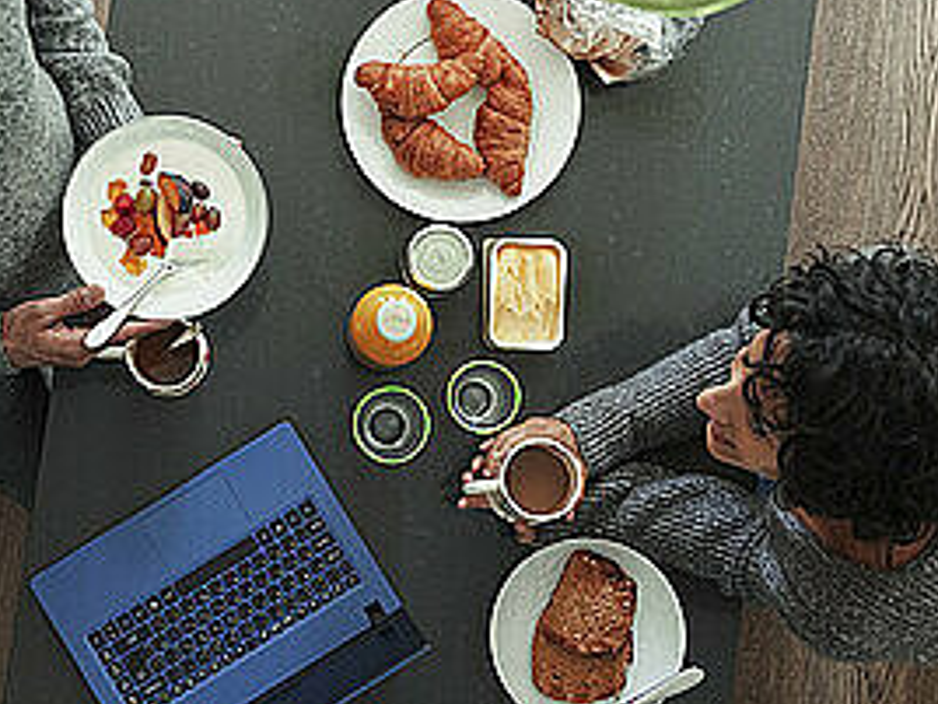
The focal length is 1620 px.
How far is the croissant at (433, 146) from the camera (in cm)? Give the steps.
Edge pixels: (390, 152), (480, 154)
Physical size ≈ 9.2 cm
Apparent size = √((480 − 390)² + (154 − 152)²) = 90 px
Depth = focal length × physical size / apparent size = 1620 × 9.2 / 90 = 165.6 cm
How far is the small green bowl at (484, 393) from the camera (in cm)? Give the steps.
Edge pixels: (443, 398), (524, 398)
Physical size ≈ 8.3 cm
Apparent size = 524 − 443 = 81 px
Depth = focal length × physical size / apparent size = 1620 × 8.3 / 81 = 166.0 cm
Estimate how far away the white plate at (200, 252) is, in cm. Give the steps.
Edge pixels: (61, 219), (270, 219)
Physical size ≈ 21.1 cm
Apparent size = 270 − 61 = 209 px
Depth = focal length × physical size / apparent size = 1620 × 21.1 / 209 = 163.6 cm
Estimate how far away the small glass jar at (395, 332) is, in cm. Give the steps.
Edge pixels: (346, 326), (434, 326)
Physical size ≈ 8.8 cm
Apparent size = 434 − 346 = 88 px
Depth = focal length × physical size / apparent size = 1620 × 8.8 / 88 = 162.0 cm
